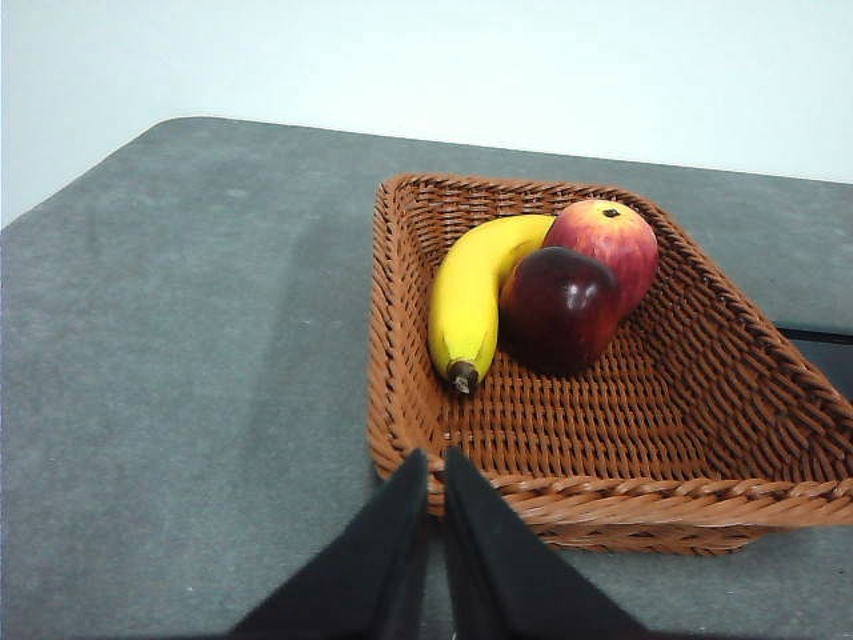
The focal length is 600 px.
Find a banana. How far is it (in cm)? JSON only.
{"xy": [481, 259], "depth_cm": 34.9}
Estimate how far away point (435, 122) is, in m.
0.697
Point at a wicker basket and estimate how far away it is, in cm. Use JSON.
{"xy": [703, 440], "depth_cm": 29.6}
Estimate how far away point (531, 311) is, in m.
0.309
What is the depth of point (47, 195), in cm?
72.0
